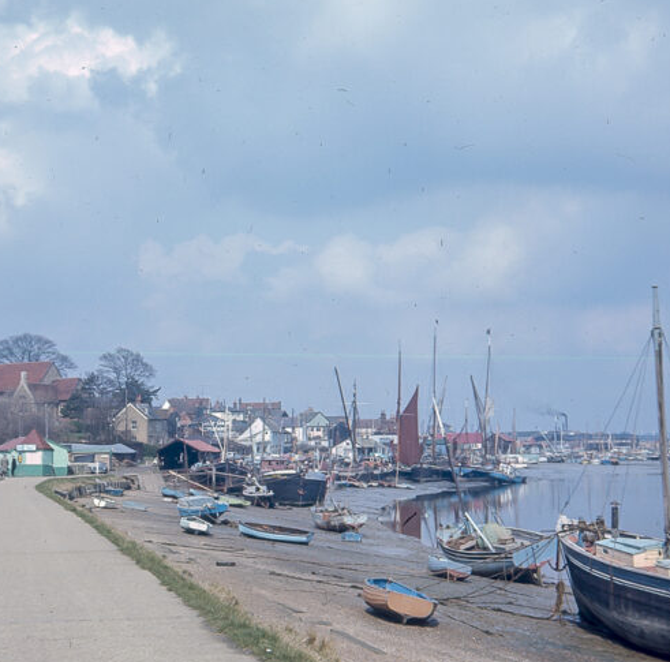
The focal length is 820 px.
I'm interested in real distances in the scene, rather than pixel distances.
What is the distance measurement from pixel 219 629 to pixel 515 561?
80.0ft

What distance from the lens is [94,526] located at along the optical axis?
29.1 meters

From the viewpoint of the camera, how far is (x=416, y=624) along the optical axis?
19.0 m

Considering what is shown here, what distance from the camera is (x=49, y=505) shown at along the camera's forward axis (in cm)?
3794

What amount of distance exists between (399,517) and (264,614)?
43.0 meters

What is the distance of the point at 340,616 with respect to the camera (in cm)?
1850

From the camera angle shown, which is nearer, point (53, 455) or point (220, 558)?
point (220, 558)

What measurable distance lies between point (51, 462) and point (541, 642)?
201ft

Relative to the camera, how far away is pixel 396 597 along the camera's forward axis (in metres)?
18.7

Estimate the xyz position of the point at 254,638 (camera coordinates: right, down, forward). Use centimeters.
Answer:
(-110, 423, 1124)

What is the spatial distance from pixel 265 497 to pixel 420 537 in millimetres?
16261

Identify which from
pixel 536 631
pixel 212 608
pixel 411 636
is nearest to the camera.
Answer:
pixel 212 608

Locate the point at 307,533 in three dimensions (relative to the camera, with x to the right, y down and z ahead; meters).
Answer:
(-1.30, 9.74, 39.35)

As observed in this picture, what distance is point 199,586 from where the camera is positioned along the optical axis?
53.1 ft

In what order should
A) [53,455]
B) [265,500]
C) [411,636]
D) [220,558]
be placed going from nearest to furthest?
[411,636] → [220,558] → [265,500] → [53,455]

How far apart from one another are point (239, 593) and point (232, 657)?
886 cm

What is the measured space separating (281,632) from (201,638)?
6.33 ft

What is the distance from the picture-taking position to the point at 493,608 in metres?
23.8

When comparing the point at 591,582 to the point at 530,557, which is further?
the point at 530,557

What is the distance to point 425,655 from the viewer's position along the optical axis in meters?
15.0

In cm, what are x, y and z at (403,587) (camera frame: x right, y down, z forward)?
(163, 614, 1946)

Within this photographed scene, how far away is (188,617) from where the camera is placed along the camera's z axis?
12.9 m
